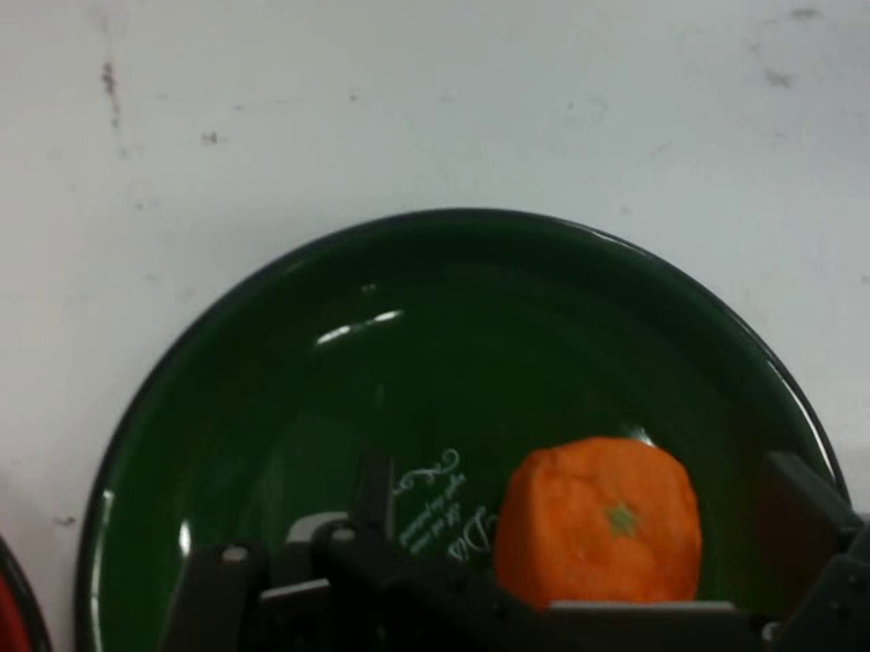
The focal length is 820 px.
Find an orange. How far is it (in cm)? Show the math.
Position in the image: (598, 524)
Edges: (497, 525), (699, 516)
Span in pixels = sqrt((699 - 497)**2 + (525 - 516)**2) = 202 px
True span ~ 5.7 cm
Distance from the camera = focal length * true span / span in pixels = 820 * 5.7 / 202 = 23.1 cm
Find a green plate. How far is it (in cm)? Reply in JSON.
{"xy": [272, 408], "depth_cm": 27.3}
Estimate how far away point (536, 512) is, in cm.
21.7
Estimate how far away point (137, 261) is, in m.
0.32
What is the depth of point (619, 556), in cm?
20.9
